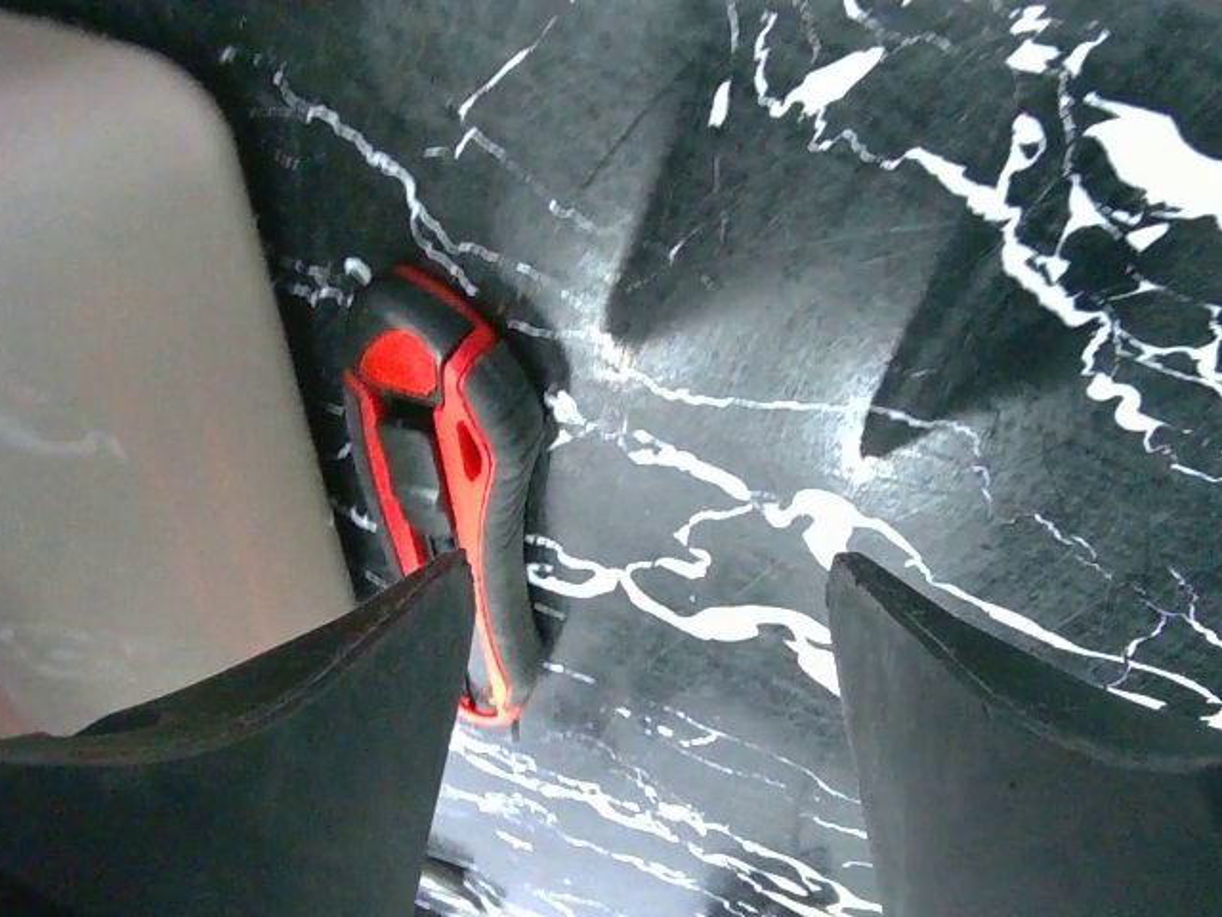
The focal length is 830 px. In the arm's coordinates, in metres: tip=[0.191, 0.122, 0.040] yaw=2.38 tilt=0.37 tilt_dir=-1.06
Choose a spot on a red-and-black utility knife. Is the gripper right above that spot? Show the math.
Red-and-black utility knife: at (442, 405)
Going straight down, the gripper lands at: (701, 463)
Offset right in the picture: about -0.047 m
Offset up in the picture: about 0.016 m
Picture right, in the arm's axes = (cos(yaw), sin(yaw)) = (cos(2.38), sin(2.38)) = (-0.724, 0.690)
Picture up, in the arm's axes = (-sin(yaw), cos(yaw)) = (-0.690, -0.724)
Move = offset right * picture right + offset up * picture up = -0.047 * (-0.724, 0.690) + 0.016 * (-0.690, -0.724) = (0.023, -0.044) m
New position = tip + move = (0.191, 0.122) + (0.023, -0.044) = (0.214, 0.078) m
Length of the move = sqrt(0.023^2 + (-0.044)^2) = 0.050 m
Lined up (within 0.02 m)? 0.050 >= 0.02, so no
